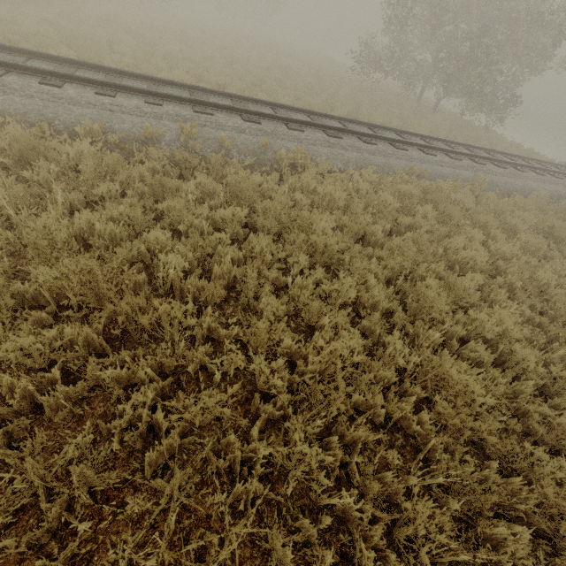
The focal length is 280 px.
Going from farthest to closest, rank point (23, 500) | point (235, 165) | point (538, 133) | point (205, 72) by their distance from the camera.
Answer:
1. point (538, 133)
2. point (205, 72)
3. point (235, 165)
4. point (23, 500)

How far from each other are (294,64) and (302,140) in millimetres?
19902

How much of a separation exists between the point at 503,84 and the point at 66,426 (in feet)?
100

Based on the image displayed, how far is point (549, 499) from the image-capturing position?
8.93 feet

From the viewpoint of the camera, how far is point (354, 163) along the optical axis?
27.7 feet

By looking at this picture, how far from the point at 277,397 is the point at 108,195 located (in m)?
4.33

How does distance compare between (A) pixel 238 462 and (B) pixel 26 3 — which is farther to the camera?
(B) pixel 26 3

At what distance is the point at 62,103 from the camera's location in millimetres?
6328

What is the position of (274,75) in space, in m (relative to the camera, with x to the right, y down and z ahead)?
(-0.53, -13.02, 17.77)

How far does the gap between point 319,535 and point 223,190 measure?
5.45 m

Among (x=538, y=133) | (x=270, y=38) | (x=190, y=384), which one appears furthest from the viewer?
(x=538, y=133)

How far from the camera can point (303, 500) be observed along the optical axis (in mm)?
2604

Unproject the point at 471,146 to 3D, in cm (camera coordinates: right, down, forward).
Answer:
(893, -646, 1338)

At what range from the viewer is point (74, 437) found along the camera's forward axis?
253 cm

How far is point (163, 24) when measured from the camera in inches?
788

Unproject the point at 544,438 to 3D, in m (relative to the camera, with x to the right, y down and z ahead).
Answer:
(3.29, 1.95, 3.56)

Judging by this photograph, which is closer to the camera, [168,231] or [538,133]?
[168,231]

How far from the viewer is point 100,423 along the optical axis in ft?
8.13

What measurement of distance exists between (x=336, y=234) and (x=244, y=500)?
443 cm

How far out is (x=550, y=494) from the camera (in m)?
2.71

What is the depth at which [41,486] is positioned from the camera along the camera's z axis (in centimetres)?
207

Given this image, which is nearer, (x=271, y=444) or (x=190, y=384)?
(x=271, y=444)

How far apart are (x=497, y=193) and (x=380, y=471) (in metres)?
11.7
